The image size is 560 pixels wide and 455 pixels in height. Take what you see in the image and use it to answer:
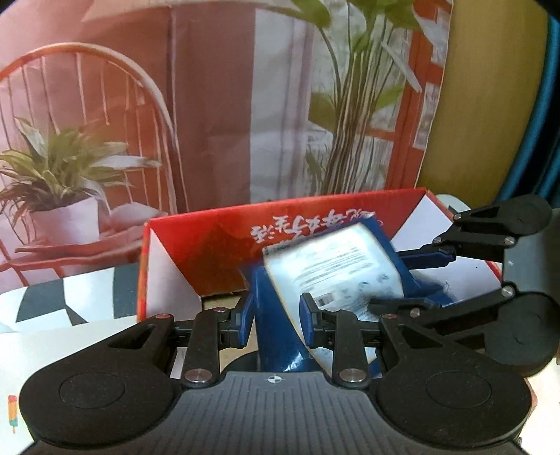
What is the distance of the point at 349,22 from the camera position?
286 mm

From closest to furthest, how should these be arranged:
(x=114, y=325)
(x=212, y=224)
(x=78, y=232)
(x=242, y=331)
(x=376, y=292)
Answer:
(x=242, y=331) < (x=376, y=292) < (x=212, y=224) < (x=114, y=325) < (x=78, y=232)

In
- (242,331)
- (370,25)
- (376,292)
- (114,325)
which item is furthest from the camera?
(370,25)

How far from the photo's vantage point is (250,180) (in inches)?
17.40

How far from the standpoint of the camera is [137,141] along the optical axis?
1.048ft

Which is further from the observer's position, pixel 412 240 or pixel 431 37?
pixel 431 37

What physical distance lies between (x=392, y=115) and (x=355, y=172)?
140mm

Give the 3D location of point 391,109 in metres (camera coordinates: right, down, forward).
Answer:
(0.219, -0.236, 0.414)

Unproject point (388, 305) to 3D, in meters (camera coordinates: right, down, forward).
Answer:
(0.078, 0.049, 0.162)

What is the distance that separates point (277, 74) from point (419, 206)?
0.264 m

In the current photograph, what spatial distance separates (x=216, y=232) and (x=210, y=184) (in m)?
0.221

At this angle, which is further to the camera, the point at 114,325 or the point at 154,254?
the point at 114,325

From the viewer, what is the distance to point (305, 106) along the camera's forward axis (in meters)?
0.376

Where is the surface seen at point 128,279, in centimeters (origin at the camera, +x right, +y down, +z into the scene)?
(-19.9, 6.1, 31.2)

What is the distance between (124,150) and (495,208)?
43.1 cm

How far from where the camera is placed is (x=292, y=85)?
1.132 ft

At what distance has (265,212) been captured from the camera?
0.225 meters

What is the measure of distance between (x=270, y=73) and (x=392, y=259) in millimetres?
297

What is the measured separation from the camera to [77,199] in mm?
330

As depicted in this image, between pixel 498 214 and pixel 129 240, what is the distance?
508mm

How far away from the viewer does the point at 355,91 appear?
0.374 meters

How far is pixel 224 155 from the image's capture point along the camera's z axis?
15.48 inches

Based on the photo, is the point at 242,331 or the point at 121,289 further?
the point at 121,289
